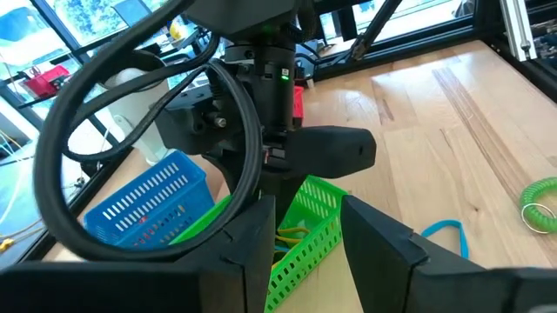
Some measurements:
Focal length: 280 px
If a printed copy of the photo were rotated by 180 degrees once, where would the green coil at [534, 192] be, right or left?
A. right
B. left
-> B
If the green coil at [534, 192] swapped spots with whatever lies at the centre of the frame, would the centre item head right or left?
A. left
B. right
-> B
